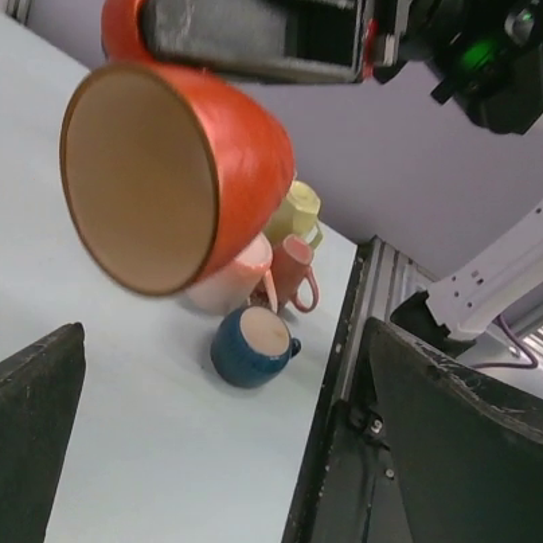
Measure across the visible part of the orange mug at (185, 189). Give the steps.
Real size ~ 6.3 cm
Opposite edges: (85, 80), (241, 251)
Size in the image = sqrt((241 - 85)**2 + (251 - 80)**2) = 231 px
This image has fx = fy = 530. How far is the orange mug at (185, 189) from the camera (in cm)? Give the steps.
Depth = focal length * real size / size in the image = 530 * 6.3 / 231 = 14.5 cm
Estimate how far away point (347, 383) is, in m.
0.662
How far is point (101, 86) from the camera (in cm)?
14.0
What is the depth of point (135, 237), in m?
0.156
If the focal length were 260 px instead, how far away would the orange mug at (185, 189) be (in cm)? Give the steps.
Depth = focal length * real size / size in the image = 260 * 6.3 / 231 = 7.1 cm
